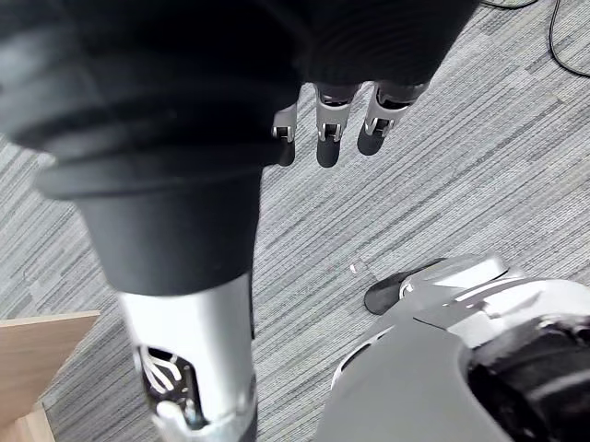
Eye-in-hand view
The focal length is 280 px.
What's the depth to pixel 292,214? In centimetres, please. Number only. 66.6
How far are pixel 292,296 and pixel 428,408 from each other? In centimetres, please. Number only. 56.6
Report the depth value at pixel 292,296. In centimetres, please. Number only. 64.8
